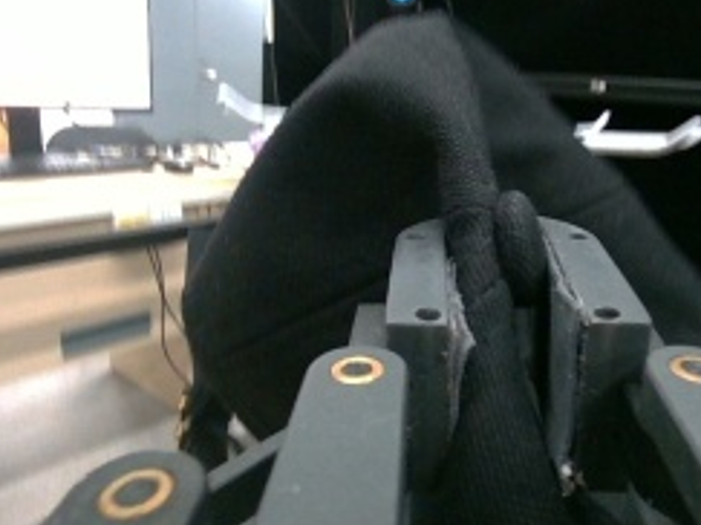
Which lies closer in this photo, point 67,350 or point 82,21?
point 67,350

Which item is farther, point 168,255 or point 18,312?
point 168,255

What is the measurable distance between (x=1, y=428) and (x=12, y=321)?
581mm

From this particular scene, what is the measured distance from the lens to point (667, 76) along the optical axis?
1.044 m

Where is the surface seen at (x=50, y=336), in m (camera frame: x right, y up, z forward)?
(-0.693, -0.170, 1.562)

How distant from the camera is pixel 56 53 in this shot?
5.826 feet

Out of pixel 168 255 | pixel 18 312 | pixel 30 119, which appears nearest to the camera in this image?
pixel 18 312

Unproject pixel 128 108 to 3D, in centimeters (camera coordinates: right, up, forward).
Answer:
(-65.4, 46.2, 193.8)

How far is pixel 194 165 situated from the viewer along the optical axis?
77.67 inches

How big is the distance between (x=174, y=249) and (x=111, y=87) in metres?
0.570

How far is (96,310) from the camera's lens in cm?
161.4

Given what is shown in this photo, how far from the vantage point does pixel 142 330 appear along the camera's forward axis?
1.712 m

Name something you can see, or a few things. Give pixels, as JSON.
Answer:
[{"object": "black hat", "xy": [364, 194]}]

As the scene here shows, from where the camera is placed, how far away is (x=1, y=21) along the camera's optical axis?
168.0 cm

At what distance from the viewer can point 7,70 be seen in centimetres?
171.8

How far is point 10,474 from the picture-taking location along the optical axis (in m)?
1.716

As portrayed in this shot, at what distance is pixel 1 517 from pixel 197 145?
4.094ft

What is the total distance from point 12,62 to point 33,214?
22.62 inches
